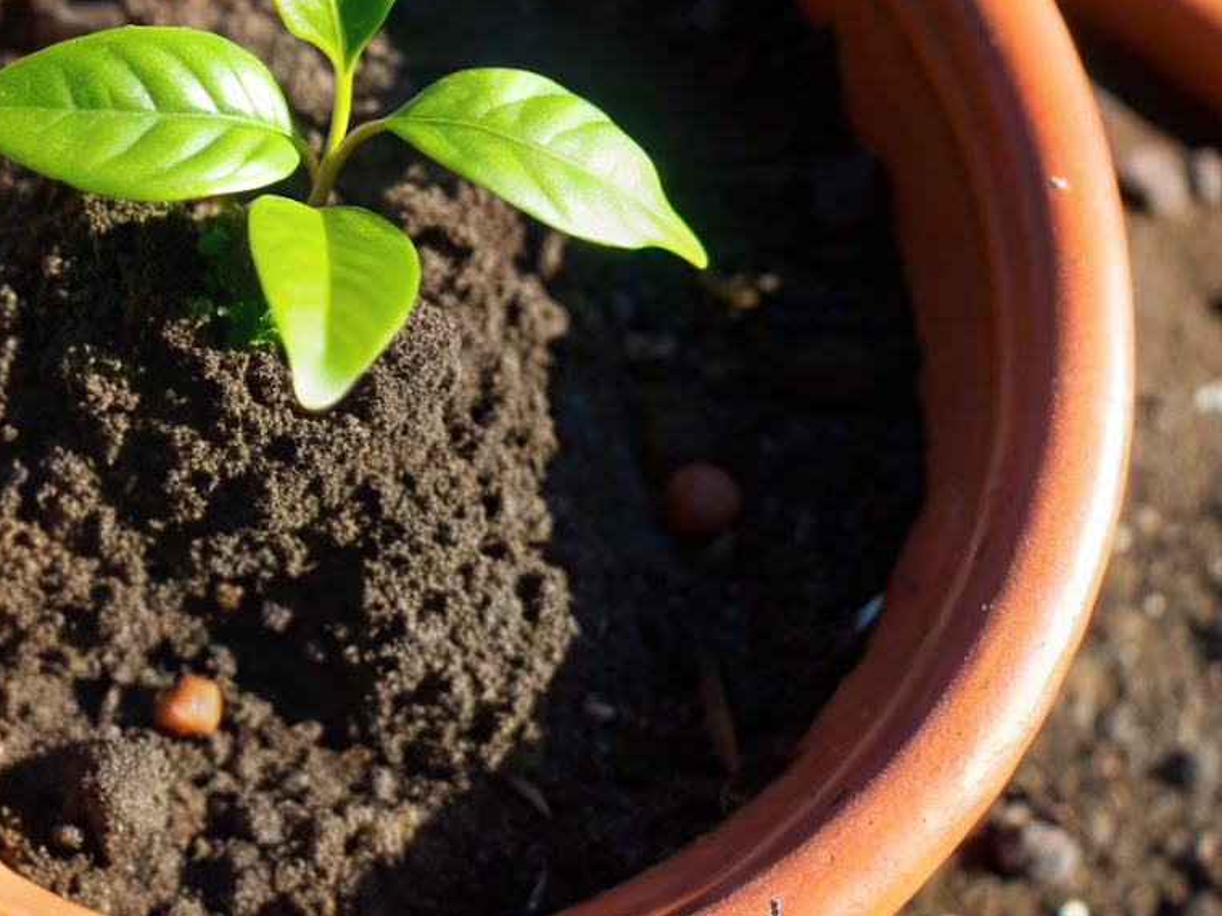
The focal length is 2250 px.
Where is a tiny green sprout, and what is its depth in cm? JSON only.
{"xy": [250, 123], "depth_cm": 23.7}
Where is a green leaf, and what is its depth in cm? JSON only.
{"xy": [136, 115], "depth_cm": 23.3}
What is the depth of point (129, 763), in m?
0.257
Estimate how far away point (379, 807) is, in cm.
26.3
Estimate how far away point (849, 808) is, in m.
0.237
